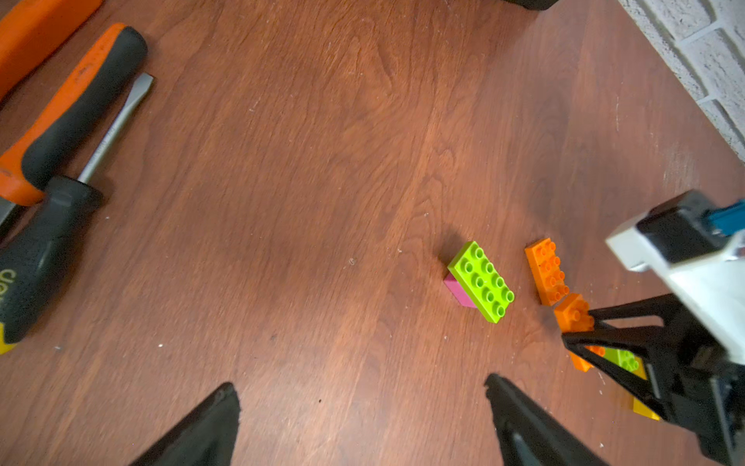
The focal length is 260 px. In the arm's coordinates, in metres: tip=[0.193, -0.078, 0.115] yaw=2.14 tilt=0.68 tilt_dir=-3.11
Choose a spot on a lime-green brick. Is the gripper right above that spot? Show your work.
Lime-green brick: pixel (472, 269)
Where the gripper would land: (310, 327)
Error right in the picture ≈ 0.129 m
Error up in the picture ≈ 0.041 m
Picture right, in the arm's axes = (cos(yaw), sin(yaw)) = (cos(2.14), sin(2.14)) = (-0.539, 0.842)
Picture up, in the arm's axes = (-sin(yaw), cos(yaw)) = (-0.842, -0.539)
Move = error right × picture right + error up × picture up = 0.129 × (-0.539, 0.842) + 0.041 × (-0.842, -0.539) = (-0.104, 0.087) m
New position = tip + move = (0.193, -0.078) + (-0.104, 0.087) = (0.089, 0.009) m
Length of the move = √((-0.104)² + 0.087²) = 0.136 m
Lined up (within 0.02 m)? 0.136 ≥ 0.02, so no
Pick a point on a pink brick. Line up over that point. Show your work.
Pink brick: pixel (451, 282)
Where the gripper would land: (310, 327)
Error right in the picture ≈ 0.122 m
Error up in the picture ≈ 0.029 m
Picture right, in the arm's axes = (cos(yaw), sin(yaw)) = (cos(2.14), sin(2.14)) = (-0.539, 0.842)
Picture up, in the arm's axes = (-sin(yaw), cos(yaw)) = (-0.842, -0.539)
Move = error right × picture right + error up × picture up = 0.122 × (-0.539, 0.842) + 0.029 × (-0.842, -0.539) = (-0.090, 0.087) m
New position = tip + move = (0.193, -0.078) + (-0.090, 0.087) = (0.103, 0.009) m
Length of the move = √((-0.090)² + 0.087²) = 0.125 m
Lined up to begin with (within 0.02 m)? 0.125 ≥ 0.02, so no
